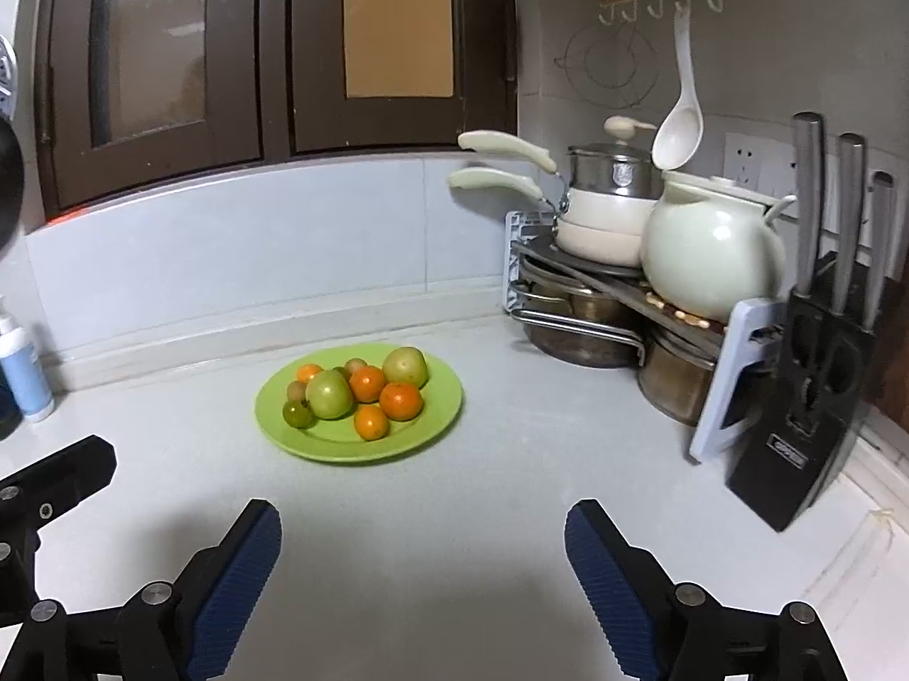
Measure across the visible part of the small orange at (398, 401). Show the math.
Physical size ≈ 4.3 cm
Endpoints: (379, 401), (422, 401)
Size in the image = 422 − 379 = 43 px
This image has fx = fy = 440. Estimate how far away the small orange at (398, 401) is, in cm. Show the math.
Depth = focal length × physical size ÷ size in the image = 440 × 4.3 ÷ 43 = 44.0 cm
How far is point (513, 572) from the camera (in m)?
0.29
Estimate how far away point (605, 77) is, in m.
0.48
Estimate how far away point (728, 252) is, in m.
0.30
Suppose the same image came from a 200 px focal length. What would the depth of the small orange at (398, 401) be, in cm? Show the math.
Depth = focal length × physical size ÷ size in the image = 200 × 4.3 ÷ 43 = 20.0 cm
